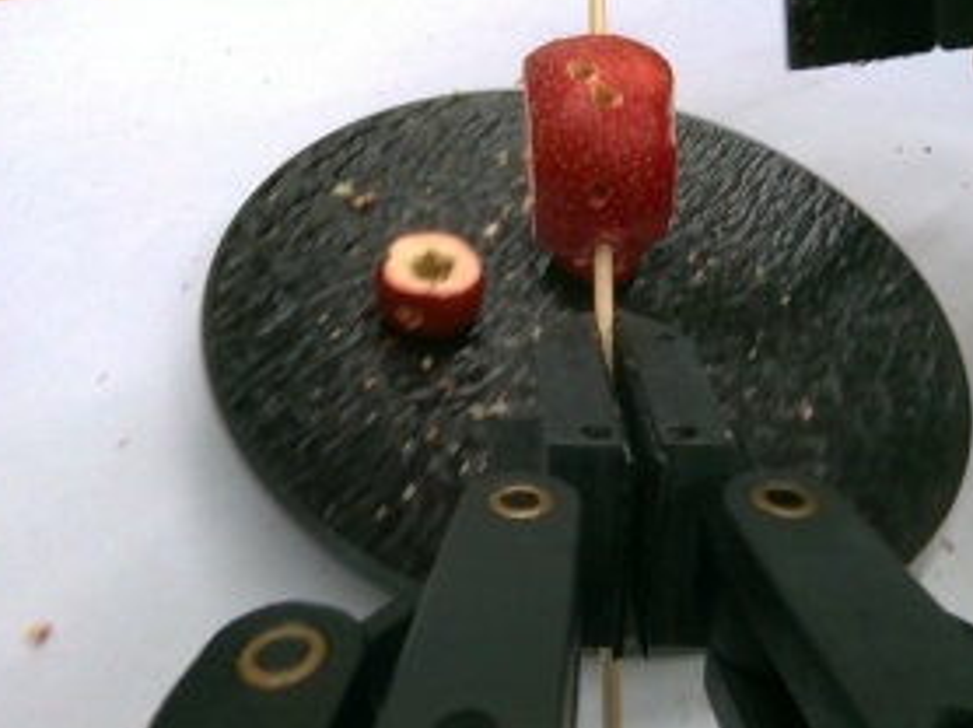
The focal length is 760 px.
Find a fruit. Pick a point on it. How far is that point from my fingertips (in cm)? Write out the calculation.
Where the fingertips would meet: pixel (590, 387), depth ≈ 11.4 cm
Fruit: pixel (428, 274), depth ≈ 21.1 cm
Ahead = object depth − fingertip depth = 21.1 − 11.4 = 9.7 cm
Right of the fingertips ≈ -3.7 cm
Down from the fingertips ≈ -2.5 cm
Straight-line distance = √(ahead² + right² + down²) = √(9.7² + (-3.7)² + (-2.5)²) = 10.7 cm
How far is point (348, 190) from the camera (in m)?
0.238
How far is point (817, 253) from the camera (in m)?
0.247
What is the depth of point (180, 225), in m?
0.245
